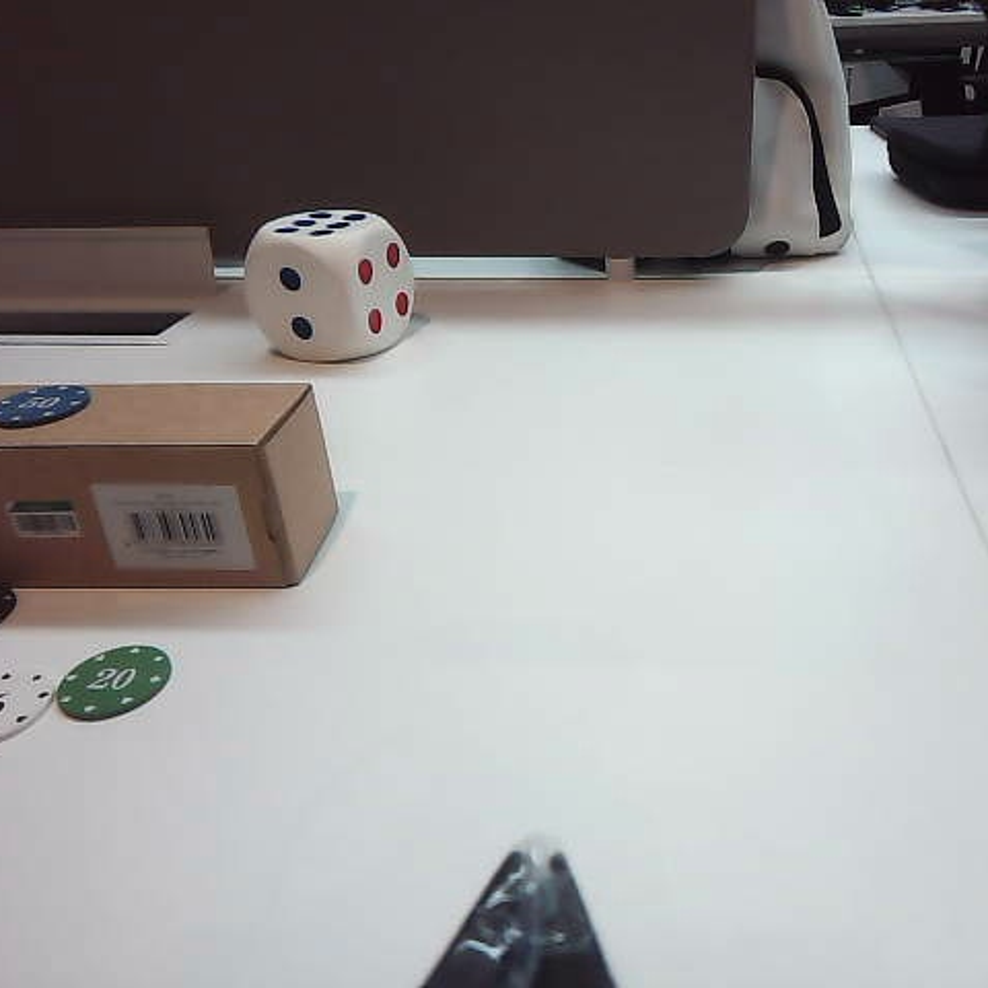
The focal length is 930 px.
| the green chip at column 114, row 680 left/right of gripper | left |
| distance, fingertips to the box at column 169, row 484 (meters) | 0.331 |
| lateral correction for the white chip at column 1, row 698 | left |
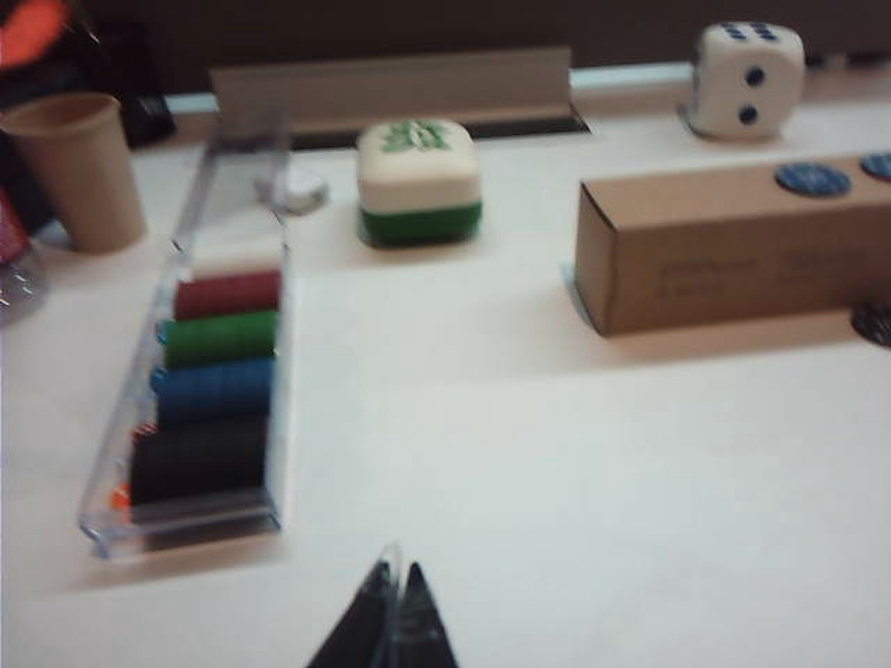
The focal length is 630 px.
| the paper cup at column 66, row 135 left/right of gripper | left |
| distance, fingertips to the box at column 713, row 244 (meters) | 0.294 |
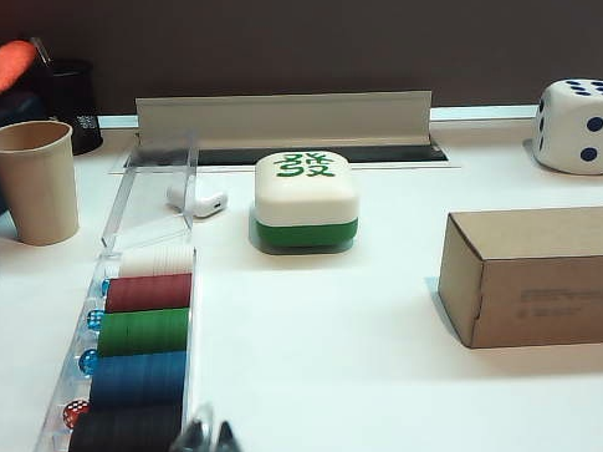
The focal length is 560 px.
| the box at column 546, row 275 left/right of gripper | right |
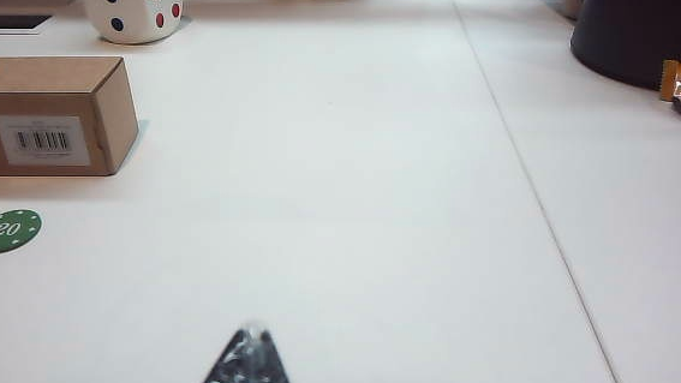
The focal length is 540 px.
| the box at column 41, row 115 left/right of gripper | left |
